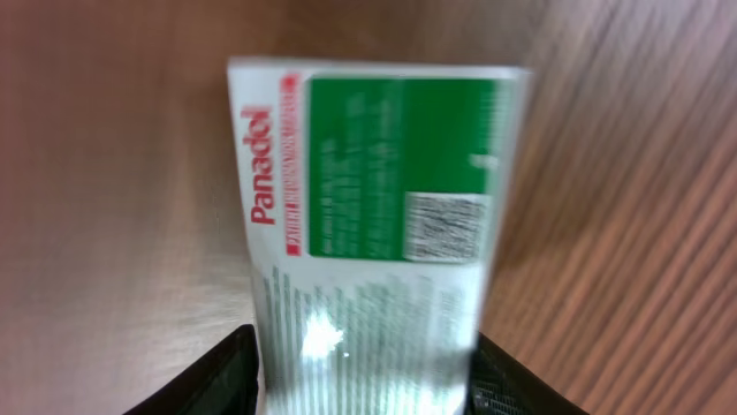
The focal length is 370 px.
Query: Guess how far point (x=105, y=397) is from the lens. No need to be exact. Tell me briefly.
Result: About 12 centimetres from the camera.
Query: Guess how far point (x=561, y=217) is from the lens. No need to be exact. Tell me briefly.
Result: About 10 centimetres from the camera.
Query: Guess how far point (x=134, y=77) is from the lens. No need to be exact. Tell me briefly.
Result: About 8 centimetres from the camera.
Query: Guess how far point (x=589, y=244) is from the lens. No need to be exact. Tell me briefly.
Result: About 11 centimetres from the camera.
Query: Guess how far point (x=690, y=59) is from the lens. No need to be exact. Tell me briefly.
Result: About 9 centimetres from the camera.
